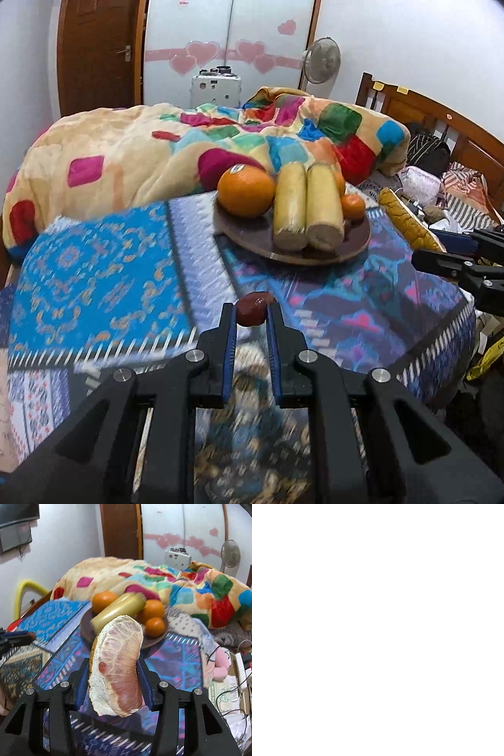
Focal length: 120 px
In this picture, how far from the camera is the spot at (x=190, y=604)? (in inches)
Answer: I'd say 18 inches.
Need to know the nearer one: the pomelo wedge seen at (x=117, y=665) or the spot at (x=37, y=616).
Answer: The pomelo wedge seen at (x=117, y=665) is closer to the camera.
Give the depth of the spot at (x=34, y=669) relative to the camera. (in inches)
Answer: That's 7 inches.
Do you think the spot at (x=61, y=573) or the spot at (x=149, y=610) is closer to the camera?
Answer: I'd say the spot at (x=149, y=610).
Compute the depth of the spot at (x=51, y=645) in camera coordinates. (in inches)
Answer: It's about 9 inches away.
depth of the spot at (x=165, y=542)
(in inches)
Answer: The camera is 58 inches from the spot at (x=165, y=542).
